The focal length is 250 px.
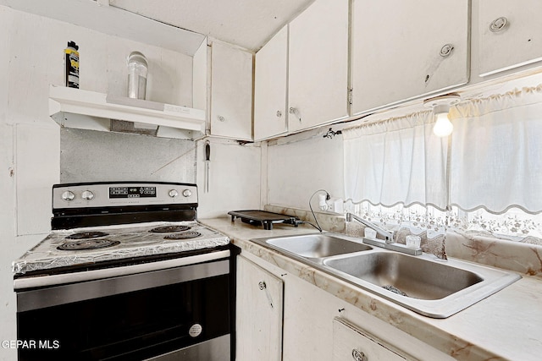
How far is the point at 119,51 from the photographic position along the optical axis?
1.71 m

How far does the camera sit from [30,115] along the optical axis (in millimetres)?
1448

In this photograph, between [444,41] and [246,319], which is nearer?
[444,41]

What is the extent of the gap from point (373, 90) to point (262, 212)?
4.03 ft

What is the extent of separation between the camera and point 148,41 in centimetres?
178

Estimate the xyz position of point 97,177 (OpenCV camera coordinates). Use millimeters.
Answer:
(-1109, -22, 1613)

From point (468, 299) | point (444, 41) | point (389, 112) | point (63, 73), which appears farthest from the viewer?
point (63, 73)

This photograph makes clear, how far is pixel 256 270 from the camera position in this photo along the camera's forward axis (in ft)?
3.94

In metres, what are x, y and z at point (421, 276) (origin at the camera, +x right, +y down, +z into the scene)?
(0.61, 0.39, 1.03)

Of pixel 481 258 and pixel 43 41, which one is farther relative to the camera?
pixel 43 41

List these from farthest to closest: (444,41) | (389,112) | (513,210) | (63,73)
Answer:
(63,73), (389,112), (513,210), (444,41)

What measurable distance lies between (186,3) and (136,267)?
1.41m

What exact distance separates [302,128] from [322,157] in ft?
1.14

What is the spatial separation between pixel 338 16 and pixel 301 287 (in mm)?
1178

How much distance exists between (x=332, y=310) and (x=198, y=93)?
166cm

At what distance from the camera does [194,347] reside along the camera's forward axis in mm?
1243

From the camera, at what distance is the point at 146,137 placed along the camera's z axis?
178cm

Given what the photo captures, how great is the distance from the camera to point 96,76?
1.64 m

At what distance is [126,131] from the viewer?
5.46 ft

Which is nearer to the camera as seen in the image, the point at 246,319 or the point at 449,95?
the point at 449,95

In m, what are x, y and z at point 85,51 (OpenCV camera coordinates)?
(-1.19, -0.83, 1.62)

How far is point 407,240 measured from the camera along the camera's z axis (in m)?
1.13

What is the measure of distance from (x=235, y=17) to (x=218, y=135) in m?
0.72
